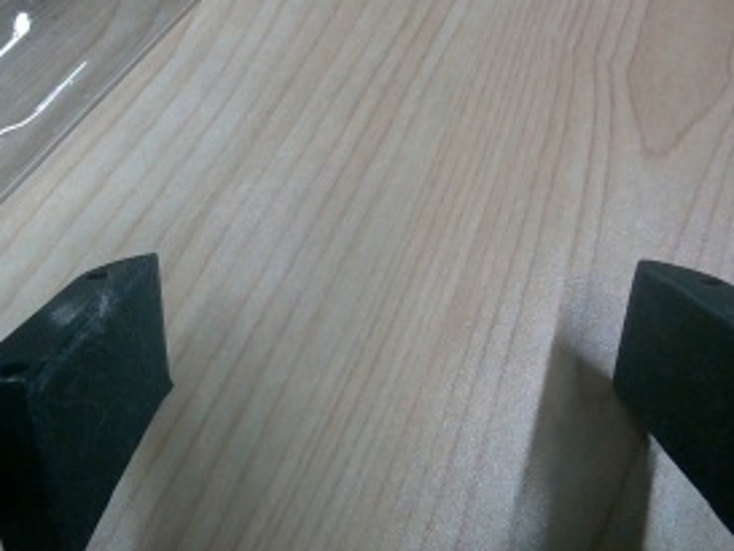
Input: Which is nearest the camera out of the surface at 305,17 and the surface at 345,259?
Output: The surface at 345,259.
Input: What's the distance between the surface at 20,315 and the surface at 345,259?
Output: About 6.1 centimeters.
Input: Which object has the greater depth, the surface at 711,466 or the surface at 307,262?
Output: The surface at 307,262.
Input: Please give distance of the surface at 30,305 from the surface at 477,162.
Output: About 9.2 centimeters.
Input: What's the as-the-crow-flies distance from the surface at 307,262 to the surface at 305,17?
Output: About 6.8 centimeters.
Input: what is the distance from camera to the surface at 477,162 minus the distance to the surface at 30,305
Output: About 2.0 centimeters.
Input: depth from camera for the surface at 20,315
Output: About 10.3 centimeters.
